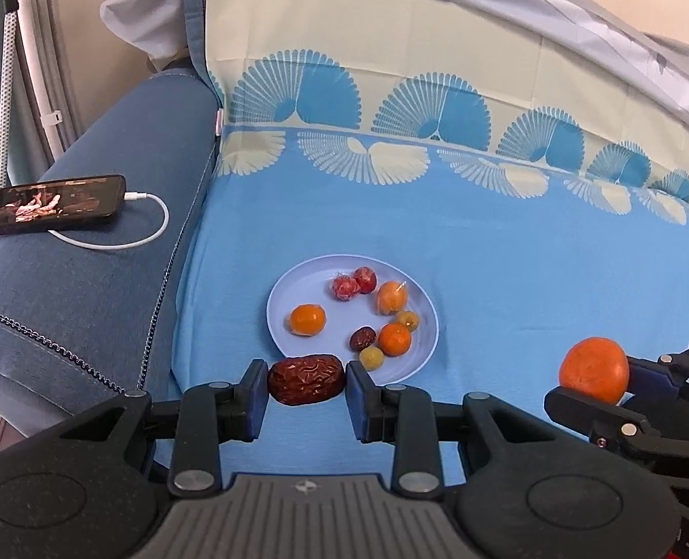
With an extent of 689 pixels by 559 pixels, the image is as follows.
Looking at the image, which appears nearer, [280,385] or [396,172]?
[280,385]

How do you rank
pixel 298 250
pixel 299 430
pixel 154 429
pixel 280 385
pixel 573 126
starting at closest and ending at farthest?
pixel 154 429
pixel 280 385
pixel 299 430
pixel 298 250
pixel 573 126

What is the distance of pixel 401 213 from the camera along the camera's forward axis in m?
0.62

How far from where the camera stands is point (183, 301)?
40.9cm

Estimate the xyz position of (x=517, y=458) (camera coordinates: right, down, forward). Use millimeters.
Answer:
(35, 35, 64)

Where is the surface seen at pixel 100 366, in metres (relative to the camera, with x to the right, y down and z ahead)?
(-0.188, 0.069, 0.248)

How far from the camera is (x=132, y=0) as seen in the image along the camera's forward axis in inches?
18.79

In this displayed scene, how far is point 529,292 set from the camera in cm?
51.8

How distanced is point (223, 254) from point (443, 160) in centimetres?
50.2

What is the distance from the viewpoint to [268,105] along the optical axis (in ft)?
2.21

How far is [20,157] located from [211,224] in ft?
1.89

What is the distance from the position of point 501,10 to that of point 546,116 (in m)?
0.27

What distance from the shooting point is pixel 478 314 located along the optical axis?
47.6 centimetres

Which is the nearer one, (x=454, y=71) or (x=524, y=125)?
(x=454, y=71)

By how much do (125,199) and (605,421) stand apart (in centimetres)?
39.8

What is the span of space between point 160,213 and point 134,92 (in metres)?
0.37

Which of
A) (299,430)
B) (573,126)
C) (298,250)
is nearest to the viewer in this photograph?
(299,430)

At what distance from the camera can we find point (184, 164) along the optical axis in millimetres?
486

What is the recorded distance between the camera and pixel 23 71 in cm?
48.4

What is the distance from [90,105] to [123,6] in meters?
0.43

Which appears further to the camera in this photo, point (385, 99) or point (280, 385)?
point (385, 99)

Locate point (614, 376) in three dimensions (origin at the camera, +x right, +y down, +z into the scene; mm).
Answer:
(123, 43, 137)

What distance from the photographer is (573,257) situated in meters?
0.59
